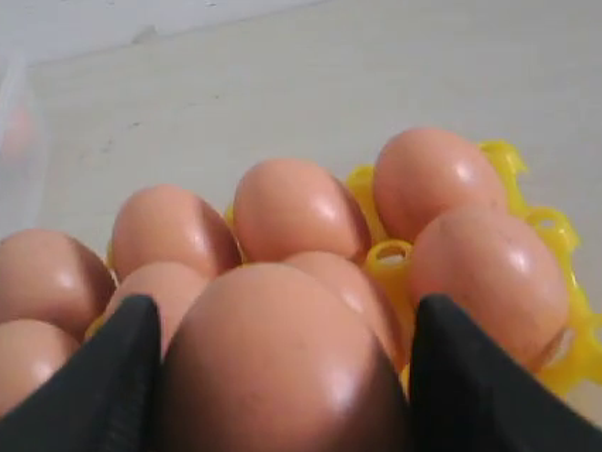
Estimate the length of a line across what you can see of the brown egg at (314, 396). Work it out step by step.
True size: about 3.7 cm
Edge pixels: (158, 396), (403, 396)
Size in the image = 403 - 158 = 245 px
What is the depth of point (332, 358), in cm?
9.9
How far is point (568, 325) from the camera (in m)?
0.20
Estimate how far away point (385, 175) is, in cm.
23.6
